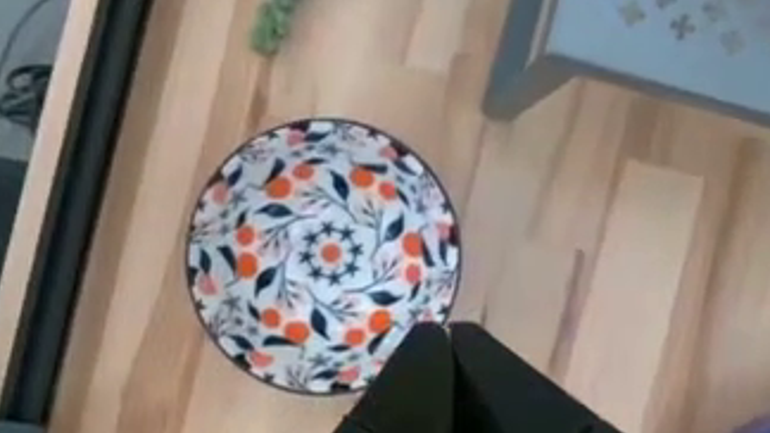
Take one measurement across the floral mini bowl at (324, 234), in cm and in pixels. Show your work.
Real size ≈ 12.0 cm
Edges: (215, 340), (423, 163)
Size in pixels = sqrt((423 - 215)^2 + (340 - 163)^2) = 273 px
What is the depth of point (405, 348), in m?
0.095
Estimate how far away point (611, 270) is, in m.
0.388
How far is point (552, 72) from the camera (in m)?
0.259
